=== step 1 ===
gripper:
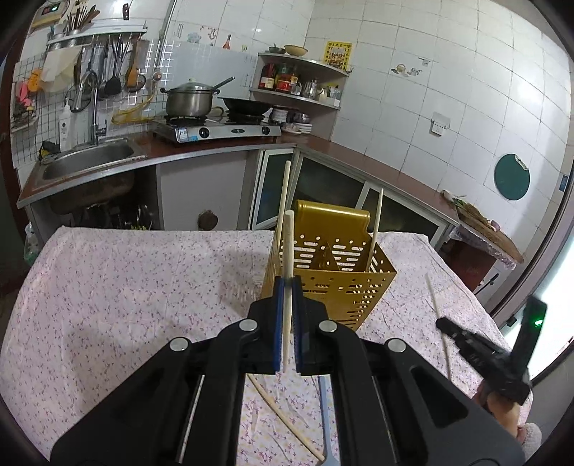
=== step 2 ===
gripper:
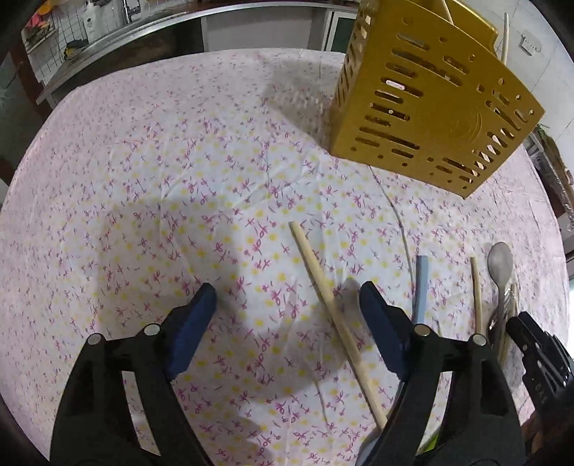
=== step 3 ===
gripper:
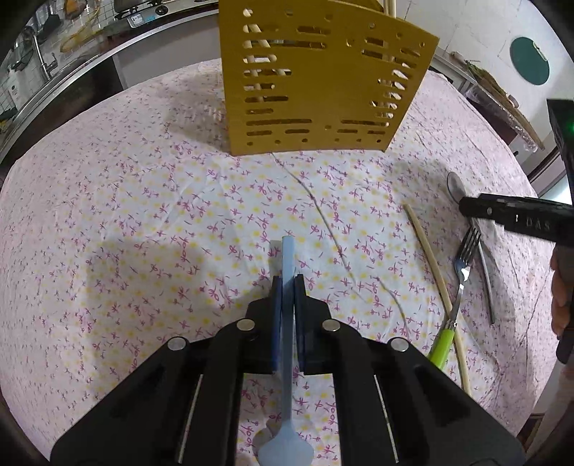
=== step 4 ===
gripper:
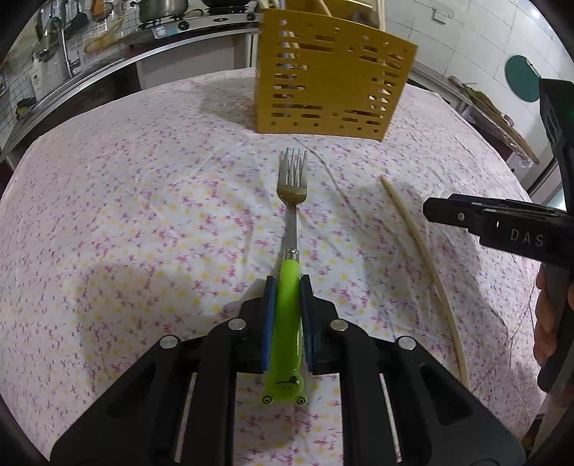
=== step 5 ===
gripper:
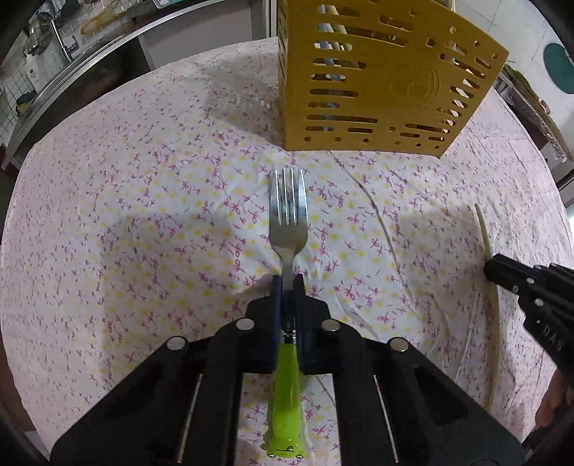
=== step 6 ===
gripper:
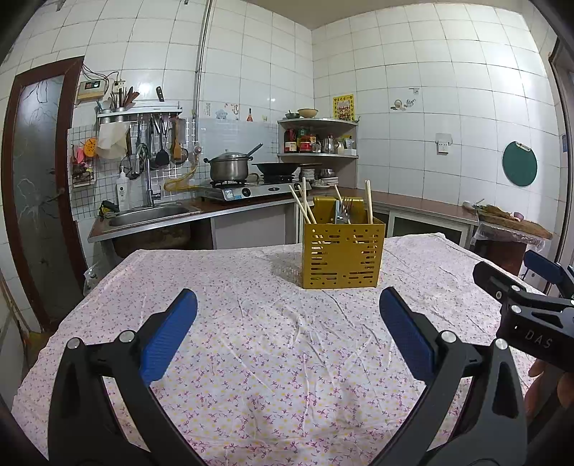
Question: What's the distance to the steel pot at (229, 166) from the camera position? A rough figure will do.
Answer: roughly 1.25 meters

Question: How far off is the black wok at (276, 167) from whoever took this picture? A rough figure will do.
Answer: roughly 1.53 meters

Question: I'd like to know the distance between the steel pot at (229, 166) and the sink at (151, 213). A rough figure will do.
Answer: roughly 0.54 meters

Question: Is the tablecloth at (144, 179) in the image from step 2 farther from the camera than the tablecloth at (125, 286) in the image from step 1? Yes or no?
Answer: no

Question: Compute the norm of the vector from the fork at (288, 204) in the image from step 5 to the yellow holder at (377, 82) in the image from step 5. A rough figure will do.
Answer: roughly 0.09 meters

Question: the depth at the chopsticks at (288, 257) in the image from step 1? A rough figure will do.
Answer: roughly 0.12 meters

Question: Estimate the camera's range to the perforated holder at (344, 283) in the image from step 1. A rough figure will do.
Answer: roughly 0.24 meters

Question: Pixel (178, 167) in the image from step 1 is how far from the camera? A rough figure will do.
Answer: roughly 0.87 meters

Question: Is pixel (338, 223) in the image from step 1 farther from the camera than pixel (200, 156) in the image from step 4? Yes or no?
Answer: yes

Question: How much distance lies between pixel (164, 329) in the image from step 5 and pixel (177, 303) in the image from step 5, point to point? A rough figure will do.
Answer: roughly 0.02 meters

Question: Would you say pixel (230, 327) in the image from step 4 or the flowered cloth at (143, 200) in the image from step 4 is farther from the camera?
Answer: the flowered cloth at (143, 200) in the image from step 4

